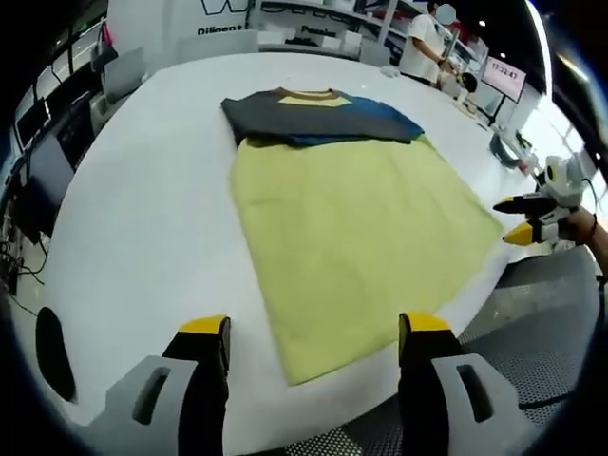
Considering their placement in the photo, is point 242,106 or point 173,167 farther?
point 242,106

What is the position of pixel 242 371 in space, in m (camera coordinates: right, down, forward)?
(-0.043, 0.094, 0.102)

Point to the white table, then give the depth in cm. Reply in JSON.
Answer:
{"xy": [153, 218], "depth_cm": 14.8}

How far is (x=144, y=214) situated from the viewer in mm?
149

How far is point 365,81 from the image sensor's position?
540 mm

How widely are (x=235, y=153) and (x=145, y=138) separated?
17.6cm

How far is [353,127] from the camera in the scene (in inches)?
10.81

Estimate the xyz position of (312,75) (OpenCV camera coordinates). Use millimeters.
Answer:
(10, -437, 459)

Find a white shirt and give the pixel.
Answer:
(415, 61)

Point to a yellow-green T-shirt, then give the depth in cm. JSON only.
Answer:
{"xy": [351, 229], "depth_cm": 17.6}

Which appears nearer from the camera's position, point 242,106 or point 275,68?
point 242,106

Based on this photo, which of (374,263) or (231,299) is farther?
(374,263)

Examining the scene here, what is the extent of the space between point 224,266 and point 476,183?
443mm

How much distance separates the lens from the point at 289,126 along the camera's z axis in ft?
0.805

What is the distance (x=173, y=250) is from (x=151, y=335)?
0.239 ft

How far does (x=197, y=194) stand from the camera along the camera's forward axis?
0.171 metres

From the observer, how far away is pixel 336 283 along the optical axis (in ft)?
0.482

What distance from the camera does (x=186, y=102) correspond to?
0.938 feet

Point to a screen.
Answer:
(503,77)

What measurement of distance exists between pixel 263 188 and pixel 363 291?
5.00 inches

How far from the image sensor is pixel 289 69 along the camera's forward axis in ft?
1.559
